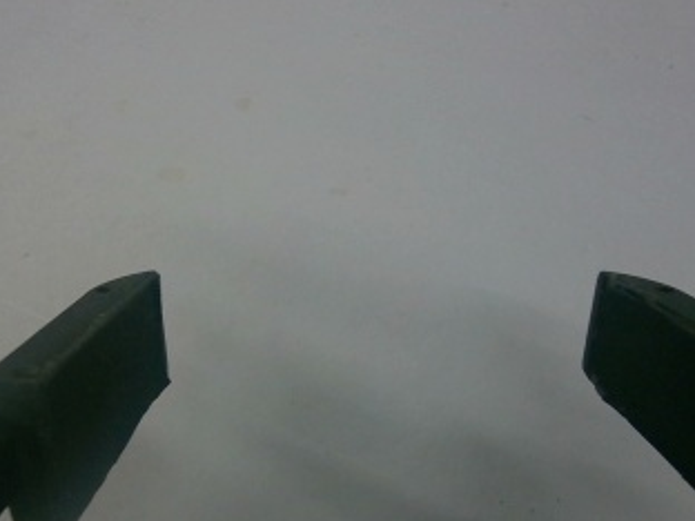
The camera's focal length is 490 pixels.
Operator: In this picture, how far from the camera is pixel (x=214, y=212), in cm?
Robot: 16 centimetres
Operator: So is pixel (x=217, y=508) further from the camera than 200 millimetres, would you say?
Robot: no
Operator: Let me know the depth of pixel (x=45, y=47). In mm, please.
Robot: 221 millimetres
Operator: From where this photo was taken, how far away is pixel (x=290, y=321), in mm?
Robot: 141 millimetres
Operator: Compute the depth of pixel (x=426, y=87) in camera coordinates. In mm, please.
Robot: 203 millimetres
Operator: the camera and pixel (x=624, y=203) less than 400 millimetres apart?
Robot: yes
